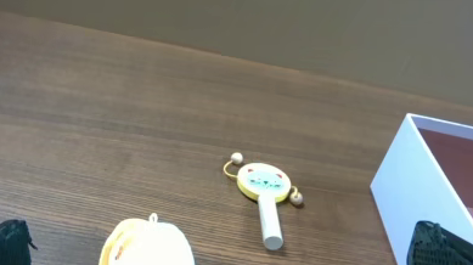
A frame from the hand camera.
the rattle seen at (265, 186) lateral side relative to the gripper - Right
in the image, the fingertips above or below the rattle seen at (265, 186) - Below
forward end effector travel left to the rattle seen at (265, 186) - 0.215 m
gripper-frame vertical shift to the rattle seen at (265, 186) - 0.154 m down
